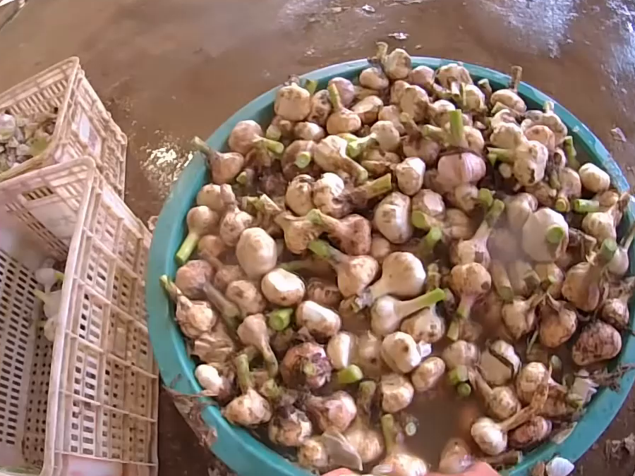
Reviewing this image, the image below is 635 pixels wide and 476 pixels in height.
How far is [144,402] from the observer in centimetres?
67.9

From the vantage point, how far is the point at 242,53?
1.217m

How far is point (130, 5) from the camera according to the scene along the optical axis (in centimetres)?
153.0

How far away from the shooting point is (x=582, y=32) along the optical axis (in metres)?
1.044

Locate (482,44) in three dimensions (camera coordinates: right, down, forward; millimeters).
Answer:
(474, -525, 1063)

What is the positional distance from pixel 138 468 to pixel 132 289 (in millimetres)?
317

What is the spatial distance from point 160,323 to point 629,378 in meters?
0.625

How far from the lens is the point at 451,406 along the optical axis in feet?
1.550

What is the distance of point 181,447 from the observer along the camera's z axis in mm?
666

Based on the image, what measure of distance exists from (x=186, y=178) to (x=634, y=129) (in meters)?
1.034

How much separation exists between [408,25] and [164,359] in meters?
1.102

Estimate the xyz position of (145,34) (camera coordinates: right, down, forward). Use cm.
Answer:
(-62.4, -75.1, 137.8)

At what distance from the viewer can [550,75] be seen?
0.969 metres

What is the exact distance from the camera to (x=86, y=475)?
47.4 cm

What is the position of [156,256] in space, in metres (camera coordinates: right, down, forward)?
(-0.235, 0.029, 0.605)

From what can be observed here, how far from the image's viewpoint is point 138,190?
98.8 cm
